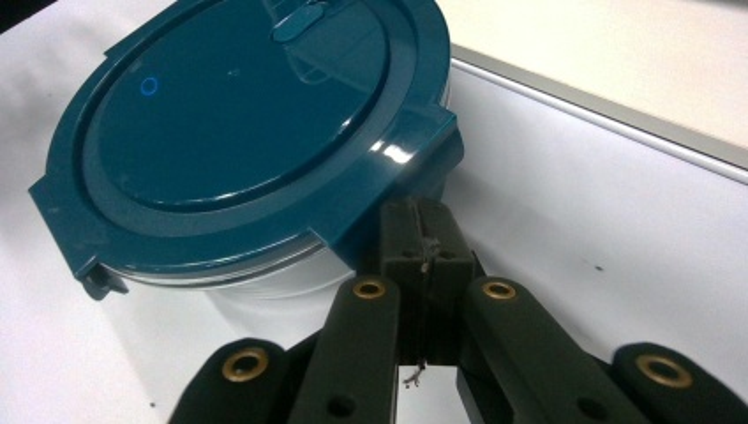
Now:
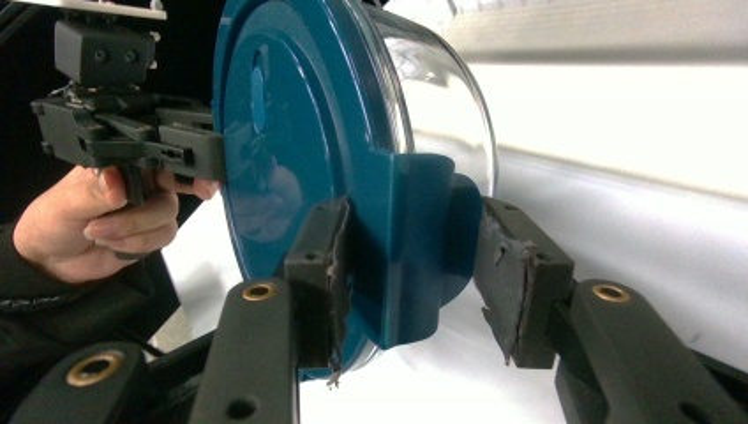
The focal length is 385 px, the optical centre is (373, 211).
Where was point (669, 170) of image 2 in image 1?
[598, 98]
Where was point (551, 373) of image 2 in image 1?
hidden
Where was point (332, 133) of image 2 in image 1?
moved
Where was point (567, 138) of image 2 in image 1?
[497, 44]
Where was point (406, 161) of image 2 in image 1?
moved
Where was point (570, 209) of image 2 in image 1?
[485, 126]
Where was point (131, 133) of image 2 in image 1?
out of view
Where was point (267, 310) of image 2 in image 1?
on the gripper
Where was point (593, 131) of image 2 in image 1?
[527, 41]
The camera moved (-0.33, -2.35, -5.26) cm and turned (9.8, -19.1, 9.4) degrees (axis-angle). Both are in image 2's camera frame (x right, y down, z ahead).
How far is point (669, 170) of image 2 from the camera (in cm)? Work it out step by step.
In image 1: (598, 98)
Lens distortion: small
With the camera's turn undone = (598, 98) rotated by (-9.8, 19.1, -9.4) degrees = (776, 89)
Shift in x = 776 - 669 = 107 px
Pixels from centre = 776 - 373 = 403 px
Depth = (focal length * move right - pixels from centre * move ahead) / shift = (385 * (-0.33) - 403 * (-5.26)) / 107 = (-127.05 - (-2119.78)) / 107 = 1992.73 / 107 = 18.6 cm
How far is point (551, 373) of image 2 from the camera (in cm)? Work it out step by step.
In image 1: hidden, so can't triangulate
Depth ~ 17.5 cm
